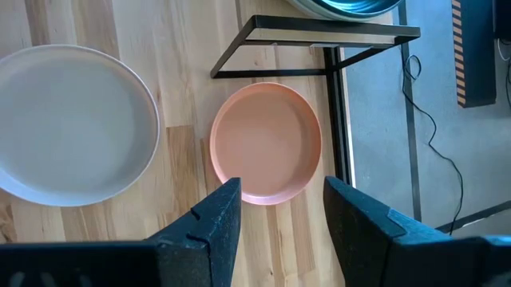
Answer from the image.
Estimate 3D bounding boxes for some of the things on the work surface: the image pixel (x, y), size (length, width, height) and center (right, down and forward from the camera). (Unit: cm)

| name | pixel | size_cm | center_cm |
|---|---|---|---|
| black metal rack | [402, 34] | [30.3, 18.2, 18.1] | [11.3, -8.1, 35.4] |

